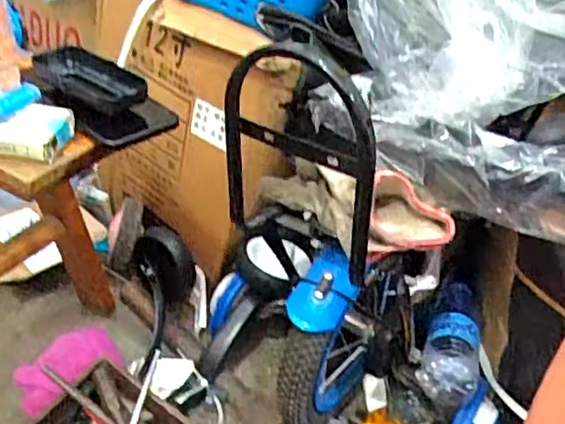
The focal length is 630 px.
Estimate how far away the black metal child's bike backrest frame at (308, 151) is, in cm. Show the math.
Edge pixels: (269, 43), (360, 285)
Actual size ≈ 20.2 cm
Size in the image = √((360 - 269)² + (285 - 43)²) = 259 px
Depth = focal length · actual size / size in the image = 630 · 20.2 / 259 = 49.1 cm
